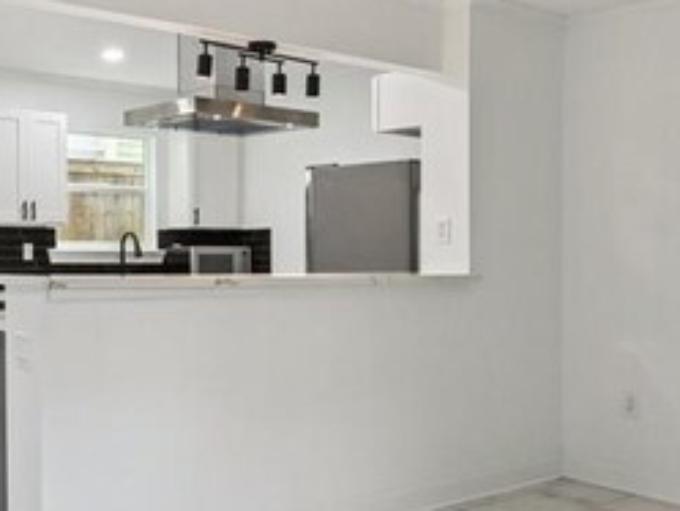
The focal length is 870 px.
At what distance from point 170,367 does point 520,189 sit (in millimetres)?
2354

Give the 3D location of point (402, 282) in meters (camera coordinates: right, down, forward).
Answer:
(0.26, 0.13, 4.24)

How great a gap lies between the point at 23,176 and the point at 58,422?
324 centimetres

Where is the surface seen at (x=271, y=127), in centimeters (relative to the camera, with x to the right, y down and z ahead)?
(-36, -65, 446)

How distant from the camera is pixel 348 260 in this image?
216 inches

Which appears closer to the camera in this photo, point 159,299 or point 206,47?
point 159,299

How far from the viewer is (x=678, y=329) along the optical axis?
4.83m

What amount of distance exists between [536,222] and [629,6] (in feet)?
3.87

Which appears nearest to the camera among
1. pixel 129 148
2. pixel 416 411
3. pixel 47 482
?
pixel 47 482

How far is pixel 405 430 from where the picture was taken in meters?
4.30

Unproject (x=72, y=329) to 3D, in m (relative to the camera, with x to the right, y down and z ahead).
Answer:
(-0.95, 0.27, 2.99)

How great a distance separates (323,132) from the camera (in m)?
6.78

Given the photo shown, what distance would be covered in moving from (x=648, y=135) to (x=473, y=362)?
4.76 ft

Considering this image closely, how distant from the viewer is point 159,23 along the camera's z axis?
3.40m

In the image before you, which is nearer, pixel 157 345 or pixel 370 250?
pixel 157 345

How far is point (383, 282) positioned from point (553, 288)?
1.35 m

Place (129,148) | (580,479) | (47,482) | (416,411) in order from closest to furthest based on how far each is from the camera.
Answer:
(47,482) → (416,411) → (580,479) → (129,148)

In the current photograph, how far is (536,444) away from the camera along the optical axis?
5.05 metres

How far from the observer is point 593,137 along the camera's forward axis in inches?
200

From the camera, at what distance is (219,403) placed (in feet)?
11.4

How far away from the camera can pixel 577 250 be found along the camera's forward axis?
5.16 meters

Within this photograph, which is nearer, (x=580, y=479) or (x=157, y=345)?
(x=157, y=345)

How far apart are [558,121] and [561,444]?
1.77 metres
